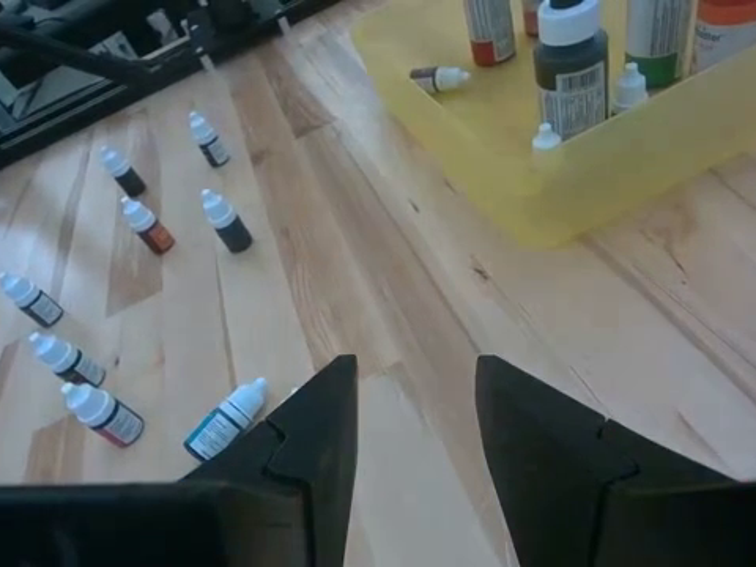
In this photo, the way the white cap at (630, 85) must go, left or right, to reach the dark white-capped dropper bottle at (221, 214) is left.
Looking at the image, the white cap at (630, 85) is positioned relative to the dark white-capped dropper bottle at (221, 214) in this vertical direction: up.
